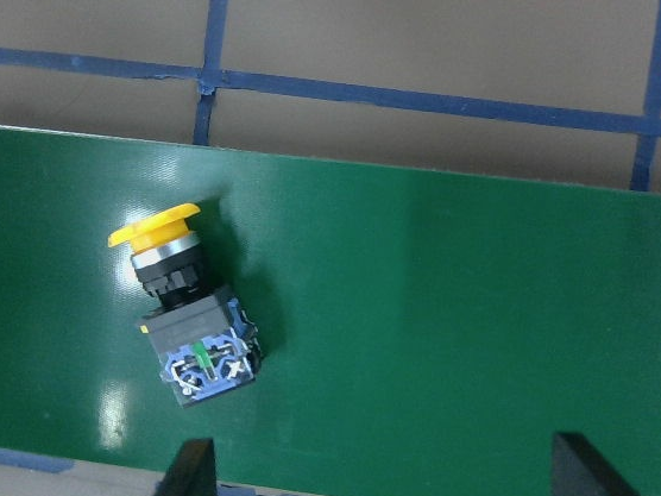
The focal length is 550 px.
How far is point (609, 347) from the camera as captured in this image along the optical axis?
239mm

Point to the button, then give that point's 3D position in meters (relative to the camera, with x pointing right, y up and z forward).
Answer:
[183, 307], at (-0.061, -0.025, 0.231)

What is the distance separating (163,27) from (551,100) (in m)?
0.22

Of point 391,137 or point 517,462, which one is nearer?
point 517,462

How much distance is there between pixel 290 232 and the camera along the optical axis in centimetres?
24.7

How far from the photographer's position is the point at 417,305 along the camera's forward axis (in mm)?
245

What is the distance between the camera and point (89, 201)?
9.96 inches

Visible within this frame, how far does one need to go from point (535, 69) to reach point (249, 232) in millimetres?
180

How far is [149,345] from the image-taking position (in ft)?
0.84

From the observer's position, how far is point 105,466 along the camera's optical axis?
335 mm

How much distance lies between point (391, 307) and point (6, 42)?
0.883 feet

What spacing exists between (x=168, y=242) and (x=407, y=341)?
11.2 centimetres

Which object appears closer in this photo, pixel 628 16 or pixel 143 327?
pixel 143 327

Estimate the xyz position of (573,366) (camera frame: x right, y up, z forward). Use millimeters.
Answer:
(106, -52, 241)

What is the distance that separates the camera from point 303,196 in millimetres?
245

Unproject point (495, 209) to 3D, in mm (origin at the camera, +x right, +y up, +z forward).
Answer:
(71, 16, 239)

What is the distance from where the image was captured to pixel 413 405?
247mm

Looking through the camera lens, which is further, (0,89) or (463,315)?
(0,89)
